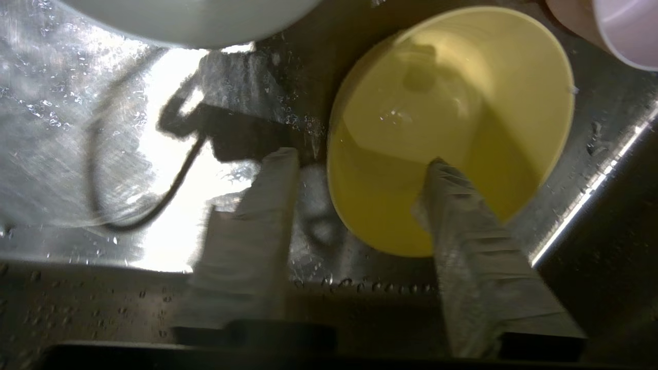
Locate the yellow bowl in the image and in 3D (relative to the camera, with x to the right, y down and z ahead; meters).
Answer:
[452,102], at (0.069, -0.047, 0.187)

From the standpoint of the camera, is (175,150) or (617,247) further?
(617,247)

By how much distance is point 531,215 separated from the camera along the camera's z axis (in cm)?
23.7

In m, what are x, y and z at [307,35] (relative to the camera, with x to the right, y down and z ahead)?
(-0.011, -0.071, 0.157)

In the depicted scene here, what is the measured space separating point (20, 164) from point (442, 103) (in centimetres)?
21.2

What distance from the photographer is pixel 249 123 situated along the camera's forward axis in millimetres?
167

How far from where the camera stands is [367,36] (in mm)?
164

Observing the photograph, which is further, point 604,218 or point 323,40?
point 604,218

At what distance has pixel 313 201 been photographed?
0.194 m

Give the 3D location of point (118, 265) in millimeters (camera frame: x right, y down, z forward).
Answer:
(-119, 45, 183)

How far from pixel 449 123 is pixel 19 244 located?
23.6cm

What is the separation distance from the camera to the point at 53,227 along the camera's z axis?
6.51 inches

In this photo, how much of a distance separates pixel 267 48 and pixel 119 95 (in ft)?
0.232

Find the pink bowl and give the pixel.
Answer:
(622, 28)

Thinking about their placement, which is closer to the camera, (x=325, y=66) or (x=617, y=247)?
(x=325, y=66)

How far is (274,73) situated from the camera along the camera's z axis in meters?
0.161

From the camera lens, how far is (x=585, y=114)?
0.212 metres

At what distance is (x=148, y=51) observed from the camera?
0.145m

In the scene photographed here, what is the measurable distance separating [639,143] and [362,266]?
20.8 centimetres
